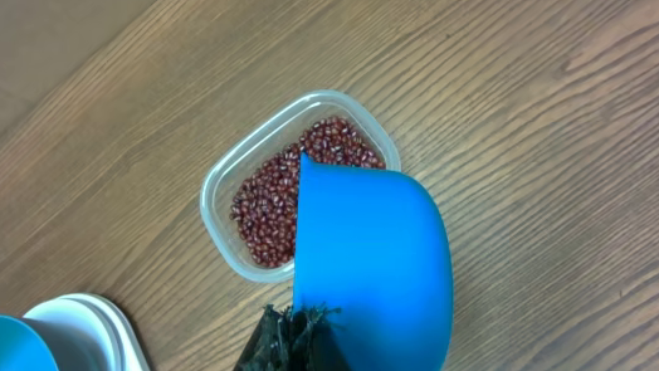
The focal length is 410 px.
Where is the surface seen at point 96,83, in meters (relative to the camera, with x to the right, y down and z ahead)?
(-0.288, -0.126, 0.484)

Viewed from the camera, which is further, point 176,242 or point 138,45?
point 138,45

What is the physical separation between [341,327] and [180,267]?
1.148 feet

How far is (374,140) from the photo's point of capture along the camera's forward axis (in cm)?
32.1

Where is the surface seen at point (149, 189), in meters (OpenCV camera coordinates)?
(-0.197, 0.004, 0.434)

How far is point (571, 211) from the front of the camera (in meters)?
0.34

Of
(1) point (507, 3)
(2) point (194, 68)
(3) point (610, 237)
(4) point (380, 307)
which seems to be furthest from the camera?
(2) point (194, 68)

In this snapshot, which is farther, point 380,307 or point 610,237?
point 610,237

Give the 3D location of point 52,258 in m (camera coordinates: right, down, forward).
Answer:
(-0.317, 0.083, 0.444)

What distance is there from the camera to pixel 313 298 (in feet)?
0.32

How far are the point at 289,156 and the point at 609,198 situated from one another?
0.26 meters

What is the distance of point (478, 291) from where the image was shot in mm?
341

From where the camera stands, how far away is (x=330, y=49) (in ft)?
1.38

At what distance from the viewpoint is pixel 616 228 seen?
330mm

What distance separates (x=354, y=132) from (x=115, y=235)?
0.29 meters

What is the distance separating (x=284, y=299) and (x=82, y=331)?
0.20m

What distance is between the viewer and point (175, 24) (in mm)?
476

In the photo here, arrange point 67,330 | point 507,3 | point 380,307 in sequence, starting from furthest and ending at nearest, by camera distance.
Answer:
point 507,3, point 67,330, point 380,307

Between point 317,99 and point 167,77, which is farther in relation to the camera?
point 167,77

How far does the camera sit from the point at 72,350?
1.071ft

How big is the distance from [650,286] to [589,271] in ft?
0.13

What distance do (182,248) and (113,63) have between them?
255mm

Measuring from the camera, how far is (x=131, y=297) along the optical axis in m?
0.41
